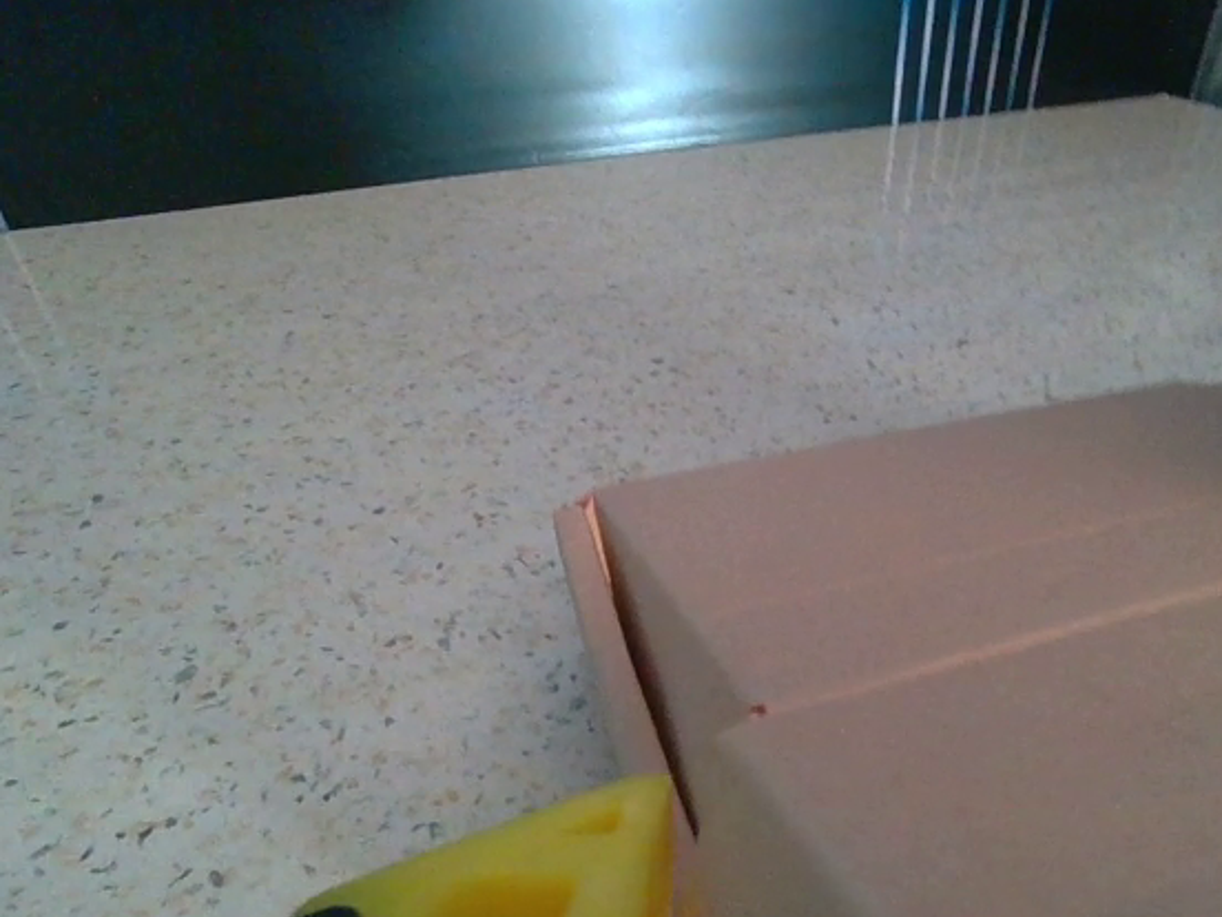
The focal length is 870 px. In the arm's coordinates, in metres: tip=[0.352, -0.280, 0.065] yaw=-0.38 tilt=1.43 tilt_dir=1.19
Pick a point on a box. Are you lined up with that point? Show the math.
Box: pixel (864, 685)
Where the gripper would land if it went straight down: (720, 822)
Gap right in the picture ≈ 0.014 m
Gap up in the picture ≈ 0.005 m
Picture right, in the arm's axes = (cos(yaw), sin(yaw)) = (cos(-0.38), sin(-0.38)) = (0.929, -0.371)
Picture up, in the arm's axes = (-sin(yaw), cos(yaw)) = (0.371, 0.929)
Move = gap right · picture right + gap up · picture up = 0.014 · (0.929, -0.371) + 0.005 · (0.371, 0.929) = (0.015, -0.001) m
New position = tip + move = (0.352, -0.280) + (0.015, -0.001) = (0.367, -0.281) m
Length of the move = √(0.015² + (-0.001)²) = 0.015 m
Lined up (within 0.02 m)? 0.015 < 0.02, so yes
